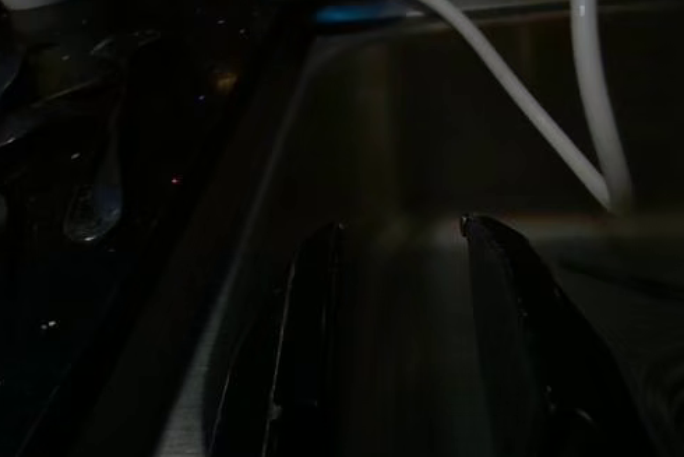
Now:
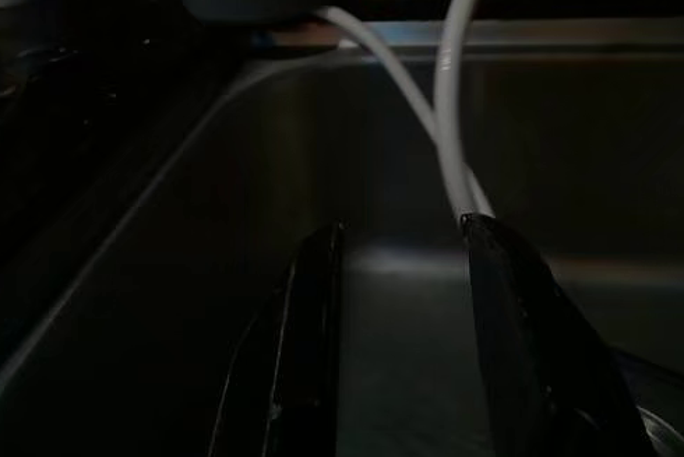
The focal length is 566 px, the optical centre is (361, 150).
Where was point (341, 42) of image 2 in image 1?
[408, 11]
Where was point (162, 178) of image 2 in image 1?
[279, 152]
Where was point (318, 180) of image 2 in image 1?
[397, 154]
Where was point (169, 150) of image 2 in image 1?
[277, 125]
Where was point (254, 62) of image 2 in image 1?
[324, 38]
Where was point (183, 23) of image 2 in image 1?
[248, 3]
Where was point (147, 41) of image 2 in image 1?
[219, 22]
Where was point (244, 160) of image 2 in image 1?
[332, 136]
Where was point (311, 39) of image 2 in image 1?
[378, 11]
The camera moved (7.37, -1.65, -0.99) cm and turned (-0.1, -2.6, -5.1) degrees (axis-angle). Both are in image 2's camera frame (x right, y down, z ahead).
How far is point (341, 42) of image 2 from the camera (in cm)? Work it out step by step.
Match in image 1: (408, 11)
Lens distortion: small
Corrected for the turn = (408, 11) rotated by (0.1, 2.6, 5.1) degrees = (446, 15)
Shift in x = 446 - 341 = 105 px
Pixels from centre = 446 - 361 = 85 px
Depth = (focal length · move right - pixels from centre · move ahead) / shift = (566 · 7.37 - 85 · (-0.99)) / 105 = (4171.42 - (-84.15)) / 105 = 4255.57 / 105 = 40.5 cm
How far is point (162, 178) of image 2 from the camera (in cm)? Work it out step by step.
Match in image 1: (279, 152)
Lens distortion: small
Corrected for the turn = (279, 152) rotated by (0.1, 2.6, 5.1) degrees = (305, 145)
Shift in x = 305 - 162 = 143 px
Pixels from centre = 305 - 361 = -56 px
Depth = (focal length · move right - pixels from centre · move ahead) / shift = (566 · 7.37 - (-56) · (-0.99)) / 143 = (4171.42 - 55.44) / 143 = 4115.98 / 143 = 28.8 cm
